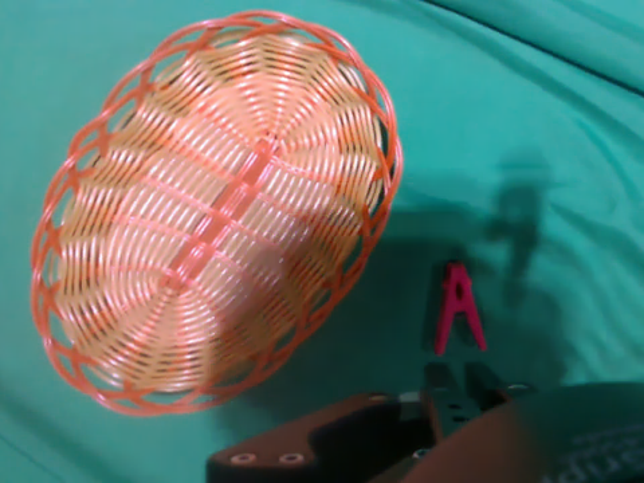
From the viewpoint of this photo, the surface at 231,255 is 33.6 cm away.
Looking through the camera, the surface at 303,90 is about 31.8 cm away.
The distance from the camera to the surface at 181,384 is 32.9 cm.
